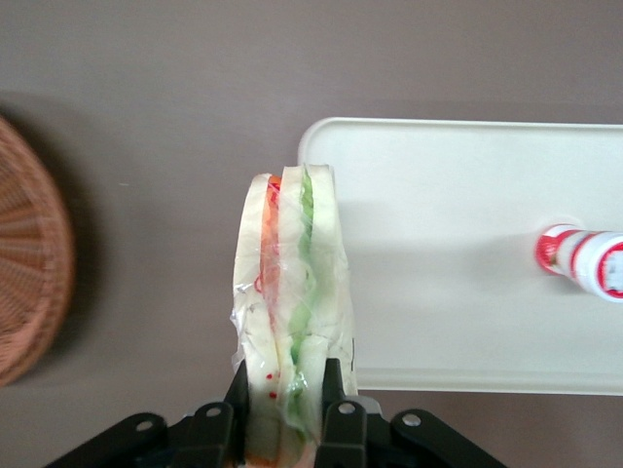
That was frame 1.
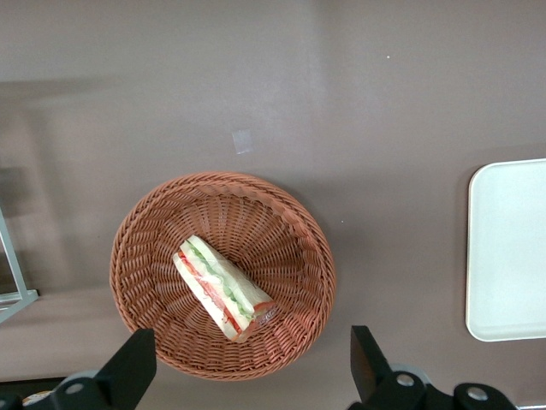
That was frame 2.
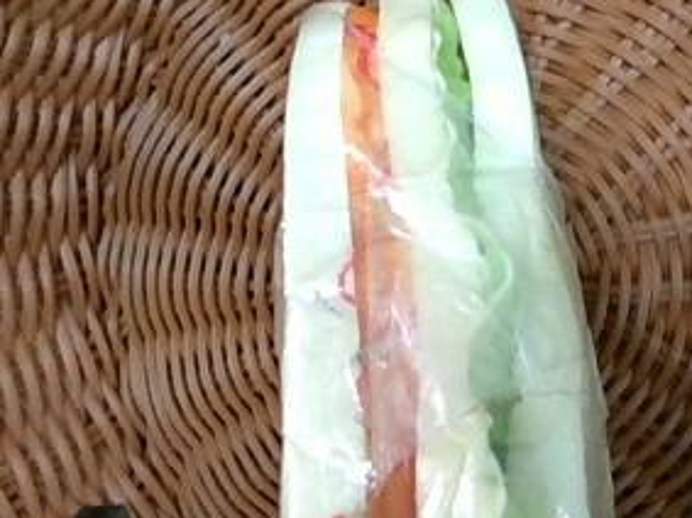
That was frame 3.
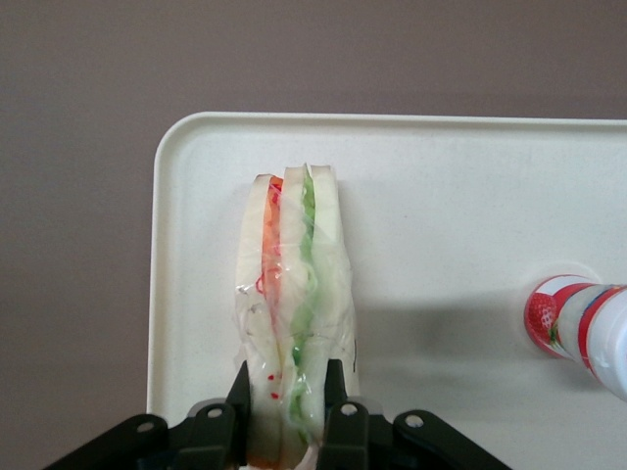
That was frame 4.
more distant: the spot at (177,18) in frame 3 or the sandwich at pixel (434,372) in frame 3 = spot at (177,18) in frame 3
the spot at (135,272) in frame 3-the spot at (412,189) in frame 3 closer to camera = spot at (412,189) in frame 3
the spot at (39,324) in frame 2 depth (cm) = 52.2
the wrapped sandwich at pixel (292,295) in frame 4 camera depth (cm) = 13.5
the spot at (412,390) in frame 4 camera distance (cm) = 23.6
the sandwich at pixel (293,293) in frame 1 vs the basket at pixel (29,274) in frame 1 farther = basket
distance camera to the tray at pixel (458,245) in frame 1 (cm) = 36.6
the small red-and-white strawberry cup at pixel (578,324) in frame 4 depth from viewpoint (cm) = 18.0
